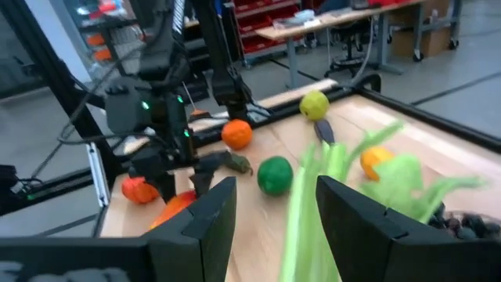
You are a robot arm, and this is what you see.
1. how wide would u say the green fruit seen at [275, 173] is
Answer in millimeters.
65mm.
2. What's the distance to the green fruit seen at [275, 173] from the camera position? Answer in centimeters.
43.4cm.
